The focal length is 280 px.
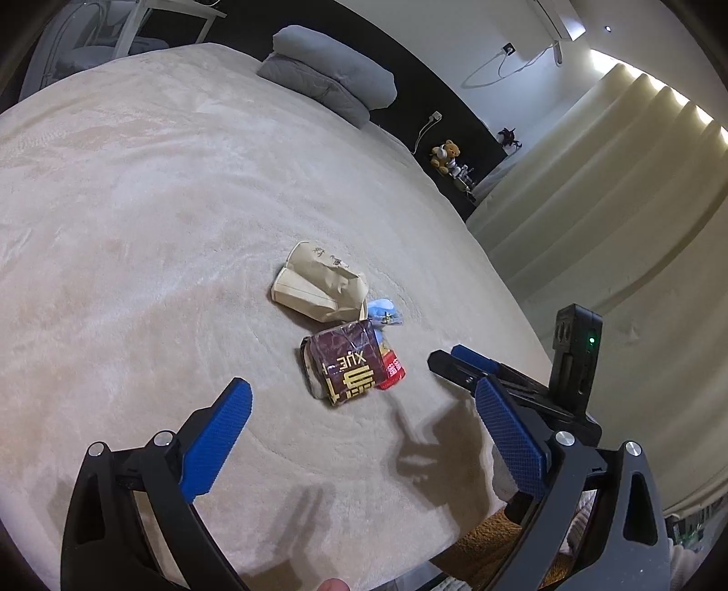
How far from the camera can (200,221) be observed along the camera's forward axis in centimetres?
22.8

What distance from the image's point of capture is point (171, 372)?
141mm

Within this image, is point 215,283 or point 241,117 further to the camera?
point 241,117

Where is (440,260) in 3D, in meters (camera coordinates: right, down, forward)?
(0.161, -0.094, 0.590)

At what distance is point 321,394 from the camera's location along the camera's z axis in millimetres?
209

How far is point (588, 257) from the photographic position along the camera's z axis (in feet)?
3.904

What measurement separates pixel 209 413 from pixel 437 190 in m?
1.352

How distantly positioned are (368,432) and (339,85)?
4.608ft

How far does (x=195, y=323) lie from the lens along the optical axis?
0.174 metres

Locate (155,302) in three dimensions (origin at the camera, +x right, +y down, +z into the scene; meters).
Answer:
(-0.147, -0.001, 0.157)

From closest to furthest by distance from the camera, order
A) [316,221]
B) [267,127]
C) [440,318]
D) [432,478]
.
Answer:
[432,478] < [316,221] < [440,318] < [267,127]

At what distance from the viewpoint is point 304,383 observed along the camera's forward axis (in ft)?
0.685

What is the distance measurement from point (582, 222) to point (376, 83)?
1435 mm

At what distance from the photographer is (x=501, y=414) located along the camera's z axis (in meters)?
0.087

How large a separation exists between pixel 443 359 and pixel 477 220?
2061 millimetres

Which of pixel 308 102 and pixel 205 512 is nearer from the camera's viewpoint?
pixel 205 512

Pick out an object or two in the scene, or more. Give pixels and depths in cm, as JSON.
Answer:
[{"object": "glossy dark-brown wrapper", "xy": [346, 366], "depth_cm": 21.2}, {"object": "crumpled tan paper cup", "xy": [318, 286], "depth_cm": 25.5}]

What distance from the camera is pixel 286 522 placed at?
0.136 m
